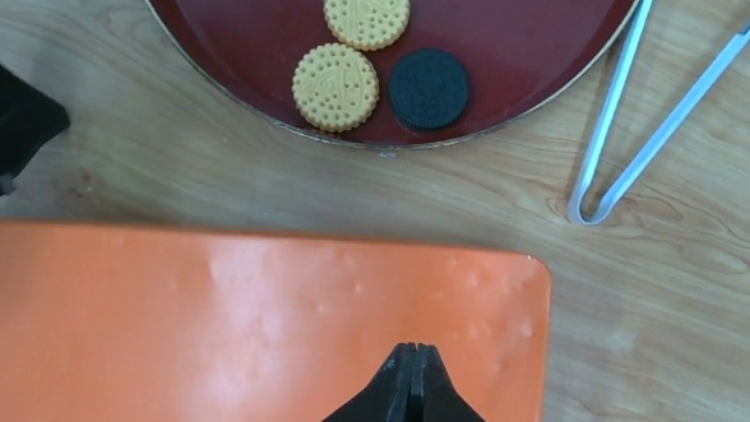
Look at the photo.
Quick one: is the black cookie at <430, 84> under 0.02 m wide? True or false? False
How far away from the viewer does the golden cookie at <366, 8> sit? 0.305 m
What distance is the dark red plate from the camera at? 0.318 m
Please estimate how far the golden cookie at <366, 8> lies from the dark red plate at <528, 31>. 0.094 m
